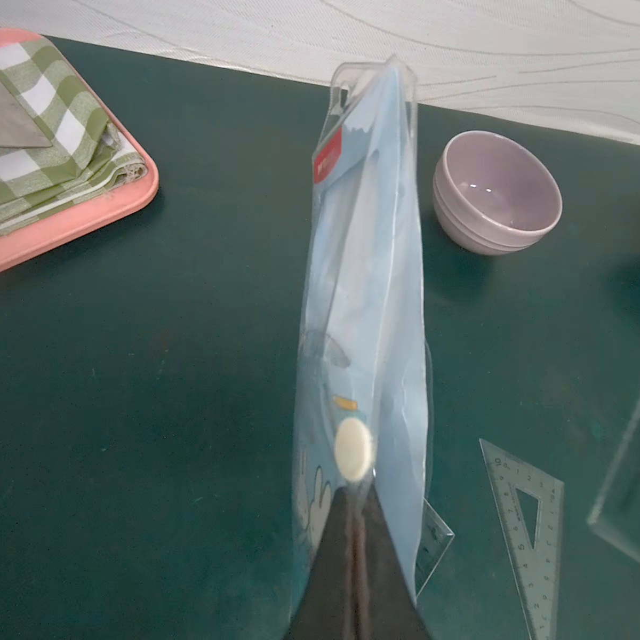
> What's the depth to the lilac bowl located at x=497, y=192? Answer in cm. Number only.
34.7
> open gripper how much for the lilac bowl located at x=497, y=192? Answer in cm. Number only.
11.1
